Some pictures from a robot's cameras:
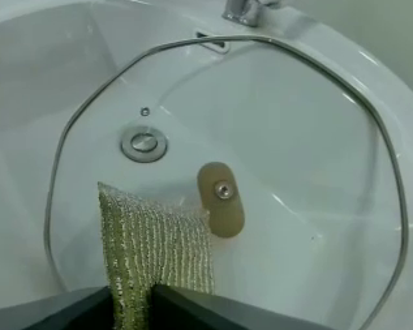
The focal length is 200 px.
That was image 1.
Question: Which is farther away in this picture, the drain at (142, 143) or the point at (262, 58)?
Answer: The drain at (142, 143)

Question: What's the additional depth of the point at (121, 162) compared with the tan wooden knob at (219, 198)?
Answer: 2.4 inches

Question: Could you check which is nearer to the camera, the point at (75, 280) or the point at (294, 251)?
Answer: The point at (75, 280)

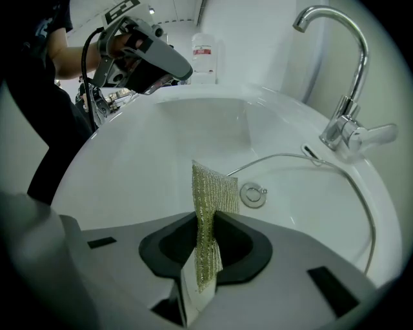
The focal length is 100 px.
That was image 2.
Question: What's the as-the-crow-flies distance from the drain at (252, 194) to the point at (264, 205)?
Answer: 1.5 inches

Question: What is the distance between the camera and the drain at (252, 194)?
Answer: 8.4 inches

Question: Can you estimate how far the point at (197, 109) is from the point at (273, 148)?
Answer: 10.5 inches

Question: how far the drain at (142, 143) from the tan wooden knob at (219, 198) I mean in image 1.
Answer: 5.6 inches

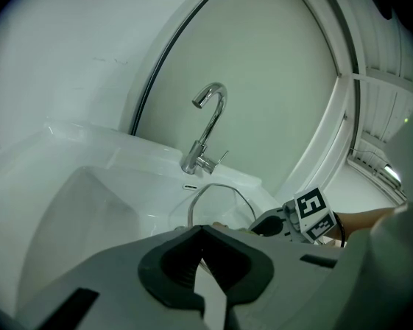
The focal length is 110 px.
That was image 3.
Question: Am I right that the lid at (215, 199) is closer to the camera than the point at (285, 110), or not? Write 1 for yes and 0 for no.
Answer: 1

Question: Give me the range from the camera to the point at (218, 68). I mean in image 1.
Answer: 9.3 inches

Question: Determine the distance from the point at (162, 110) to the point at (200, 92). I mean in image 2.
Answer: 6.6 inches

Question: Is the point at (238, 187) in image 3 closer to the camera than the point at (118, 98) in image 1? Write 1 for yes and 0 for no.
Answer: 0

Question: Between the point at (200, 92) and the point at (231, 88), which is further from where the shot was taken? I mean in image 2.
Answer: The point at (231, 88)

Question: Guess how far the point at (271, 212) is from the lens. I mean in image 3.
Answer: 9.9 inches

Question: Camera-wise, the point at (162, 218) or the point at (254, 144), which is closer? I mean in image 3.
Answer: The point at (162, 218)

